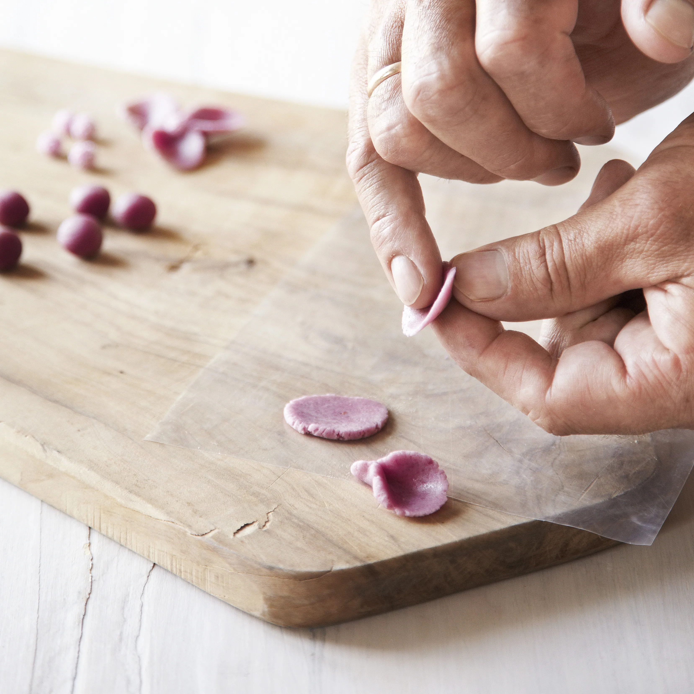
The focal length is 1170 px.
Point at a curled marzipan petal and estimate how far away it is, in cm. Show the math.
Pixel: (404, 482)
Endpoints: (351, 466), (445, 494)
Apparent size = sqrt((445 - 351)^2 + (494 - 466)^2) = 98 px
Actual size: about 2.5 cm
Depth = focal length * actual size / apparent size = 1170 * 2.5 / 98 = 29.8 cm
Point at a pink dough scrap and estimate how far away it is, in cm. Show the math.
Pixel: (336, 416)
Endpoints: (284, 413), (387, 418)
Apparent size = sqrt((387 - 284)^2 + (418 - 413)^2) = 103 px
Actual size: about 2.8 cm
Depth = focal length * actual size / apparent size = 1170 * 2.8 / 103 = 31.8 cm
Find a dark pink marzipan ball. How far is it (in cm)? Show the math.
Pixel: (80, 235)
Endpoints: (60, 224), (101, 246)
Apparent size = sqrt((101 - 60)^2 + (246 - 224)^2) = 47 px
Actual size: about 1.5 cm
Depth = focal length * actual size / apparent size = 1170 * 1.5 / 47 = 37.3 cm
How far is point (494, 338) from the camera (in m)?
0.304
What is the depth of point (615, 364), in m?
0.285
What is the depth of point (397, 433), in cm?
32.1
